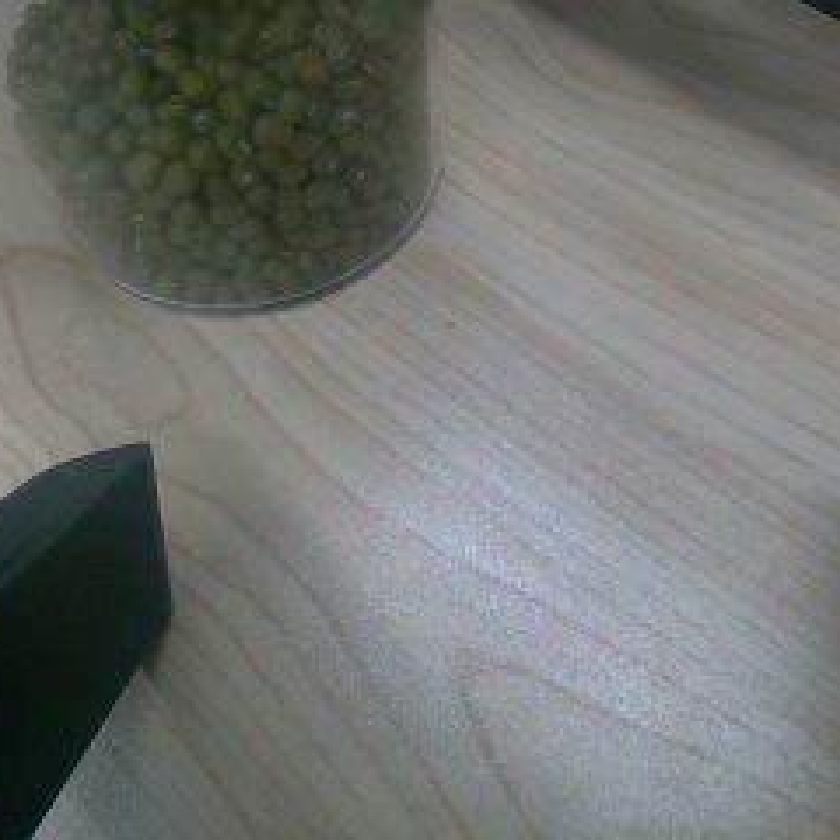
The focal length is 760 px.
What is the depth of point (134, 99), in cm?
8.6
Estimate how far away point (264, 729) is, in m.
0.089
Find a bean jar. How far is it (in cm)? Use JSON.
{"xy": [225, 124], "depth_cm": 9.0}
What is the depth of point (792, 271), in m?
0.117
